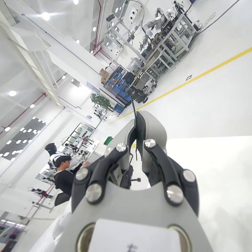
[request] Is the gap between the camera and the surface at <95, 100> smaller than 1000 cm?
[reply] yes
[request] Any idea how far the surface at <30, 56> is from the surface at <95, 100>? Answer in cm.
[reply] Straight line: 324.8 cm.
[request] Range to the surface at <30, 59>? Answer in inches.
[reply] Maybe 197.0 in.
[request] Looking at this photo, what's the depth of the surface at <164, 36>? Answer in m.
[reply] 2.895 m from the camera.
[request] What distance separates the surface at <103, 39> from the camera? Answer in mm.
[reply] 6273 mm or so.
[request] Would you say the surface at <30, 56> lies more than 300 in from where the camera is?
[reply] no
